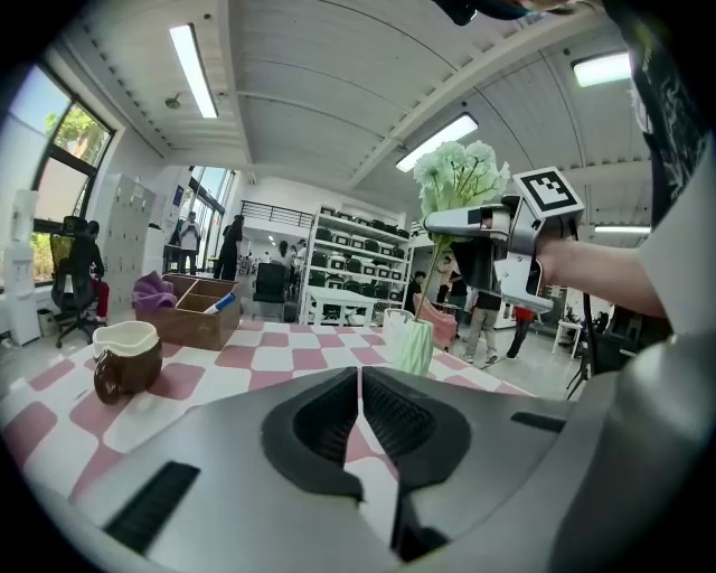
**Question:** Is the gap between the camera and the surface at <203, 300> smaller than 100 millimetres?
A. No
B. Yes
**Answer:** A

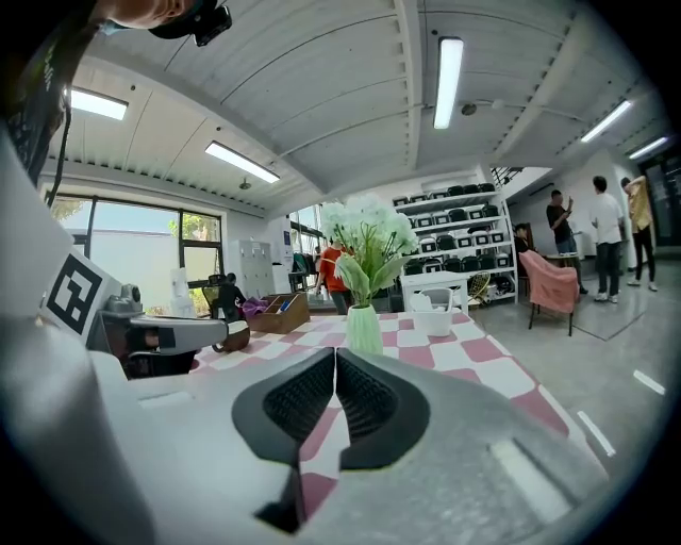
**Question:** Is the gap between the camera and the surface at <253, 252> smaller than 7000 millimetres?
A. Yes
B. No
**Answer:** A

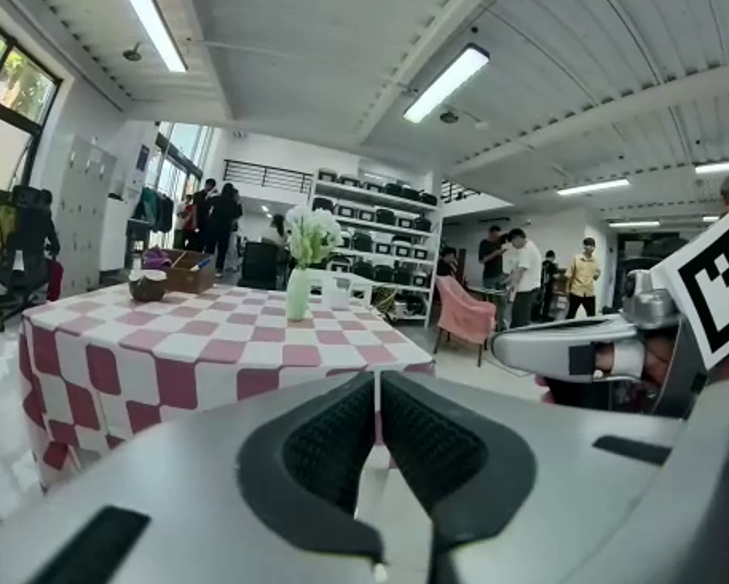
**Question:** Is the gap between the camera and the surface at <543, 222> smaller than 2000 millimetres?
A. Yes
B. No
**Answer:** B

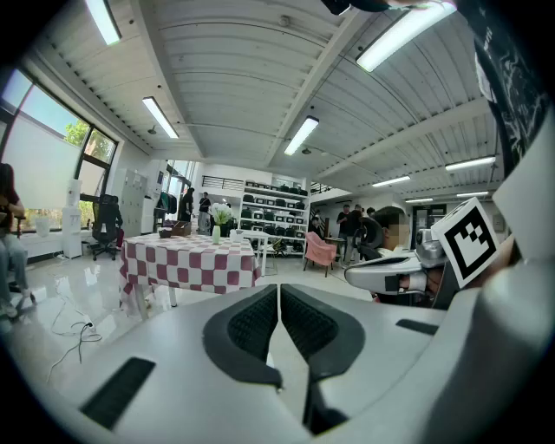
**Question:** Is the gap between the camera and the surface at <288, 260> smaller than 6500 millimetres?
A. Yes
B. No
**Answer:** A

